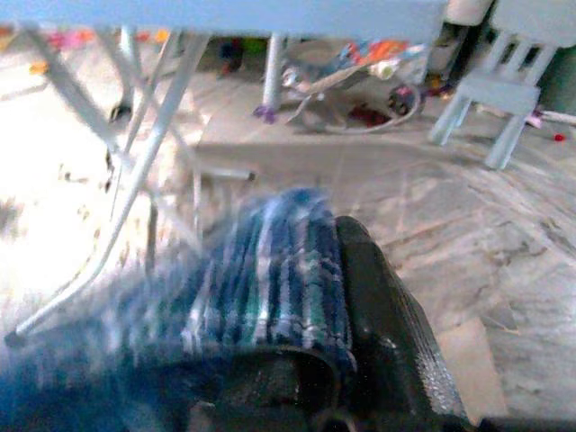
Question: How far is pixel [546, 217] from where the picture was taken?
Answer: 1.335 metres

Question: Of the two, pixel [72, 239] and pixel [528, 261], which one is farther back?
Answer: Pixel [528, 261]

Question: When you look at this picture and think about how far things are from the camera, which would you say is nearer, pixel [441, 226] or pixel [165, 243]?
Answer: Pixel [165, 243]

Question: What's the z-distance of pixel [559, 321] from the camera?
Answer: 1.004 metres

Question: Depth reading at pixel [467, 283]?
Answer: 1.052 metres

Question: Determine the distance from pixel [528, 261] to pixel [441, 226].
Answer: 0.282 metres

